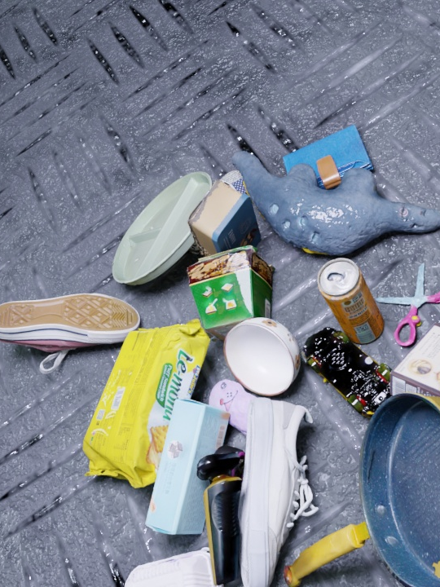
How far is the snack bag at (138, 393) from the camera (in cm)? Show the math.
Edges: (198, 319), (130, 484)
Real span ~ 25.7 cm
Span in pixels = sqrt((198 - 130)**2 + (484 - 319)**2) = 178 px
Focal length ~ 750 px
Distance from the camera = focal length * real span / span in pixels = 750 * 25.7 / 178 = 108.3 cm
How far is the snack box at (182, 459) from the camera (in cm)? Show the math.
Edges: (204, 403), (172, 535)
Real span ~ 18.2 cm
Span in pixels = sqrt((204 - 172)**2 + (535 - 403)**2) = 136 px
Distance from the camera = focal length * real span / span in pixels = 750 * 18.2 / 136 = 100.4 cm
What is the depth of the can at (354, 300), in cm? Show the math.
Edges: (329, 260), (371, 342)
Real span ~ 12.3 cm
Span in pixels = sqrt((371 - 329)**2 + (342 - 260)**2) = 92 px
Distance from the camera = focal length * real span / span in pixels = 750 * 12.3 / 92 = 100.3 cm
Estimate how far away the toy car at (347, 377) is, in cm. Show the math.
Edges: (313, 334), (384, 400)
Real span ~ 13.1 cm
Span in pixels = sqrt((384 - 313)**2 + (400 - 334)**2) = 97 px
Distance from the camera = focal length * real span / span in pixels = 750 * 13.1 / 97 = 101.3 cm
